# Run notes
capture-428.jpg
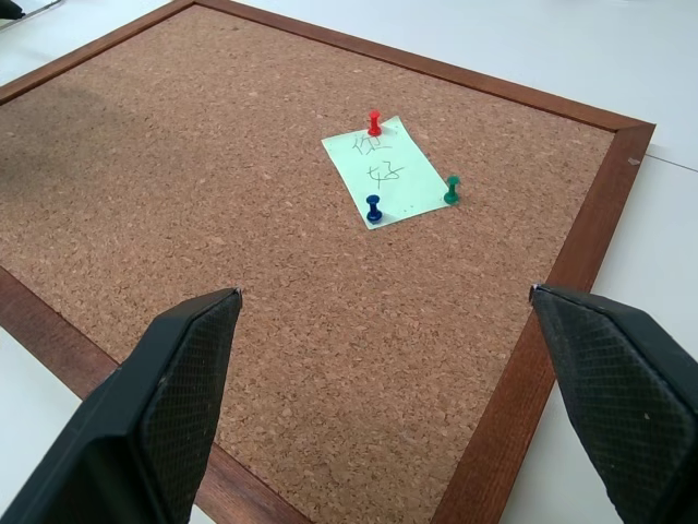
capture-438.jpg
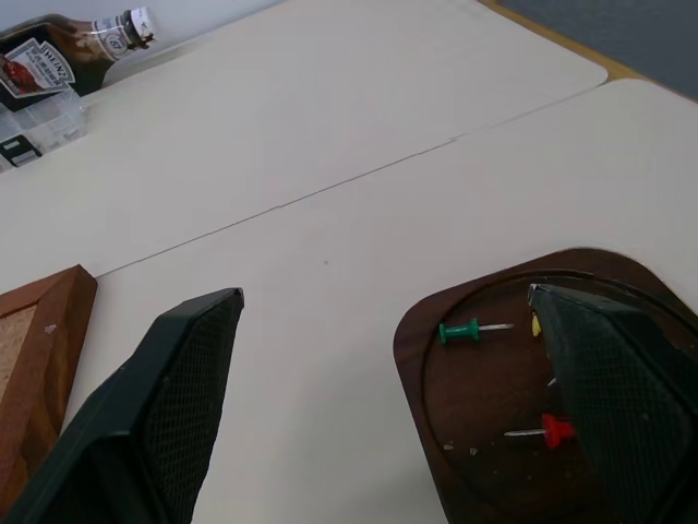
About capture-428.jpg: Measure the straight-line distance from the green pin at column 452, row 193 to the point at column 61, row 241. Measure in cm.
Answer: 19.9
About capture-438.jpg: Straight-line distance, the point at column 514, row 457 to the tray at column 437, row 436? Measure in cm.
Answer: 2.4
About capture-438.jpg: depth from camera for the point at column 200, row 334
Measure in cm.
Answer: 7.5
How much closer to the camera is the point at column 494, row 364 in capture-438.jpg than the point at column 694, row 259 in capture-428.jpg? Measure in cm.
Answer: 5.0
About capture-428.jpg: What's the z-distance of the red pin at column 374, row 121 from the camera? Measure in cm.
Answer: 25.2
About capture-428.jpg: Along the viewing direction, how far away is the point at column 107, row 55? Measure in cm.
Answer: 32.8
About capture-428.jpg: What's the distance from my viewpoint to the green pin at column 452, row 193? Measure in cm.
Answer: 21.8
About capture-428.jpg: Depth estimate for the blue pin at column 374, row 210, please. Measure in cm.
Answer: 21.2
